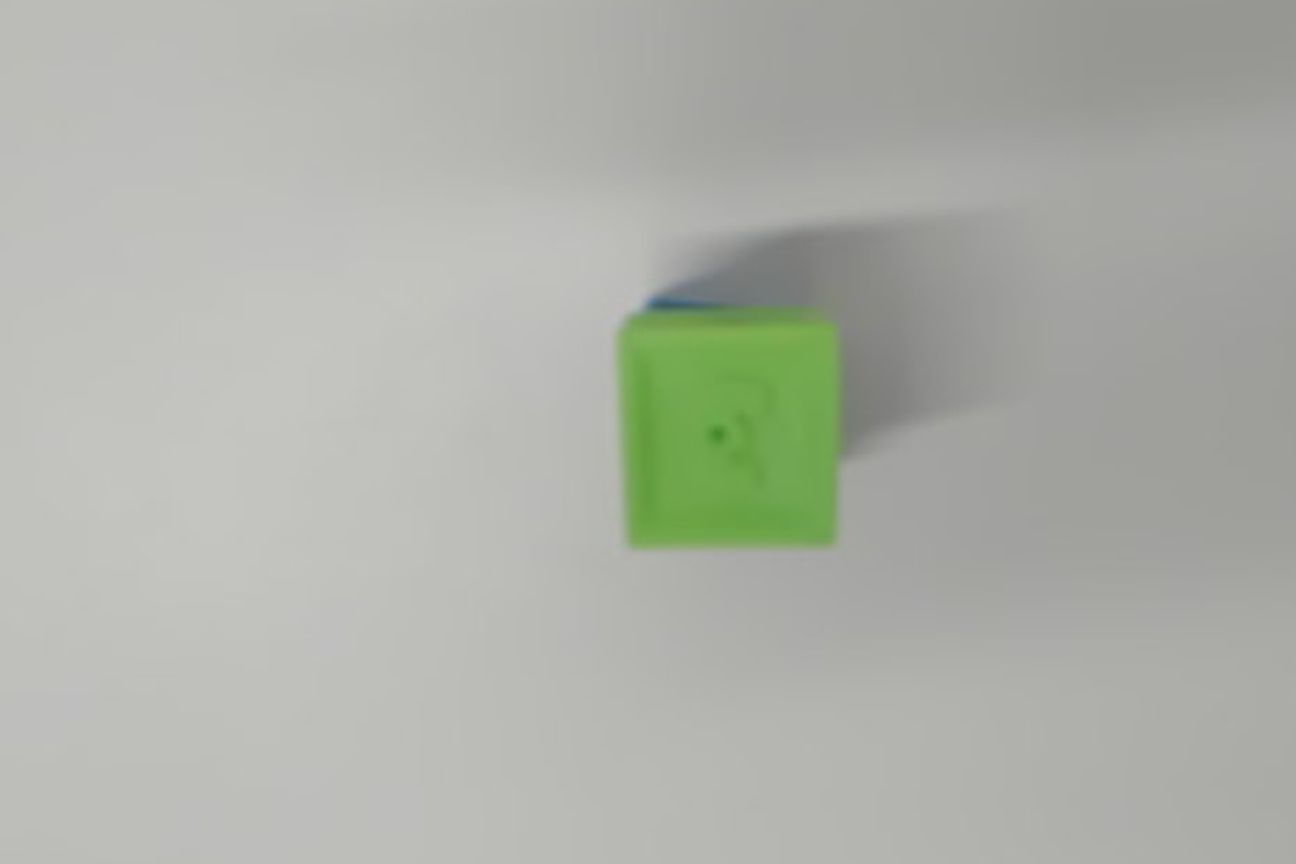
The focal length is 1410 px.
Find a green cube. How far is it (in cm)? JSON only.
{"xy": [731, 388], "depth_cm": 35.0}
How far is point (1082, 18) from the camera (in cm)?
41.8
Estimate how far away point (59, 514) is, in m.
0.47
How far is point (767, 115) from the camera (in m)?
0.43
